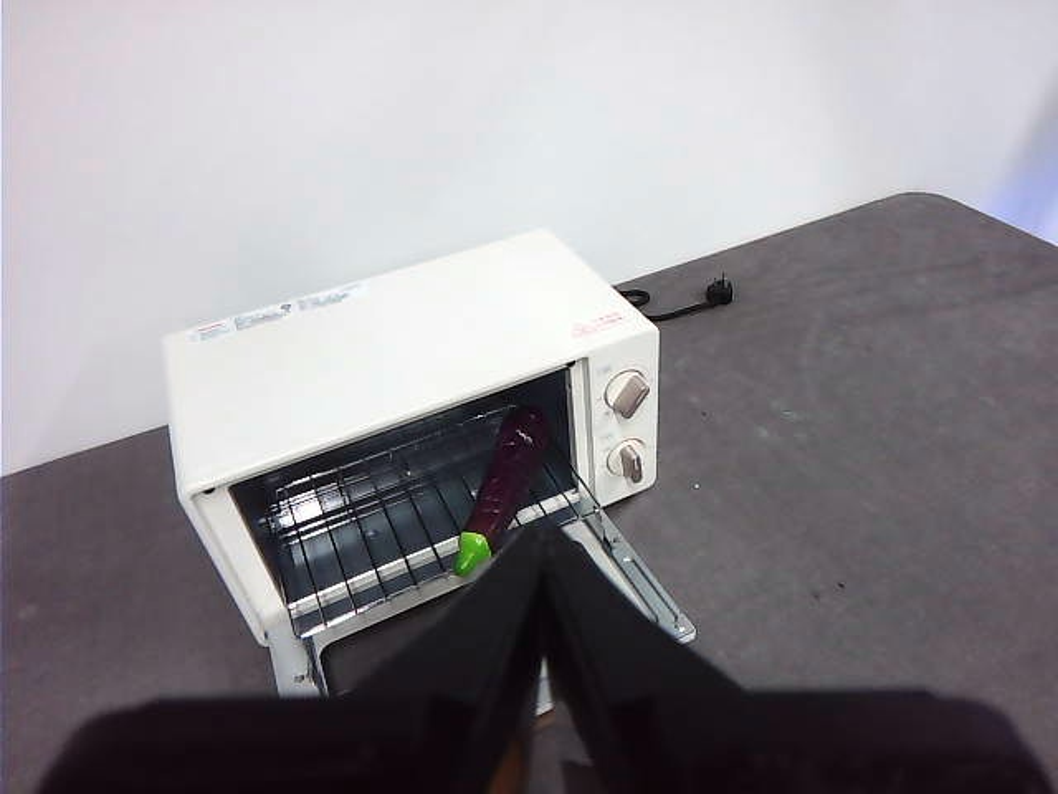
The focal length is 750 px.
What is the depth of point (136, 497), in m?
0.776
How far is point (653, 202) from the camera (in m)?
0.982
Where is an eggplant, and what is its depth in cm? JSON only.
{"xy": [505, 488], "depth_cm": 59.6}
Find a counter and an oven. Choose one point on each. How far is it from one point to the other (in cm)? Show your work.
Counter: at (862, 430), depth: about 76.5 cm
Oven: at (415, 416), depth: about 52.1 cm
Difference in the image plane: about 41.3 cm
Depth difference = 76.5 - 52.1 = 24.4 cm
Straight-line distance = sqrt(difference in the image plane^2 + depth difference^2) = sqrt(41.3^2 + 24.4^2) = 48.0 cm
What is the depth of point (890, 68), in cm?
101.5
